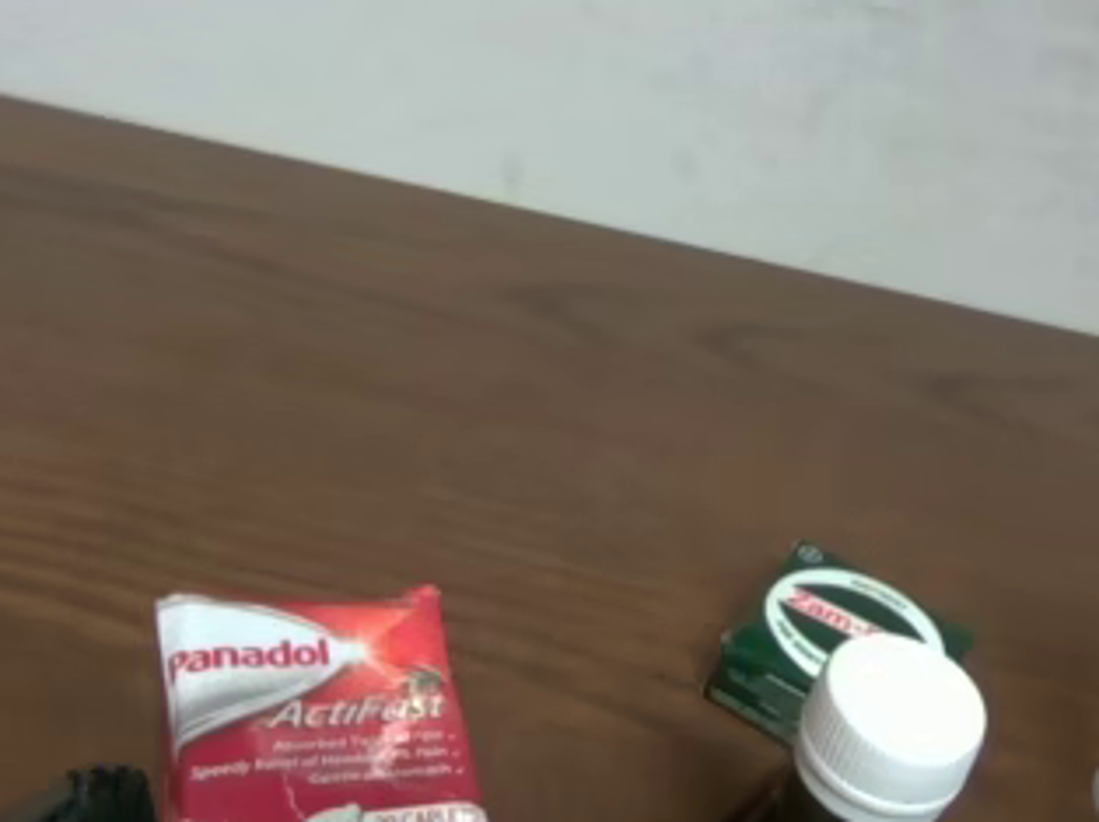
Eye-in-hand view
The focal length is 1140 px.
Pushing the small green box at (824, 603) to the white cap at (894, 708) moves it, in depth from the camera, closer
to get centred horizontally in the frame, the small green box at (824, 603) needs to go left.
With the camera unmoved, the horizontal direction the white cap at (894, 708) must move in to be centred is left.
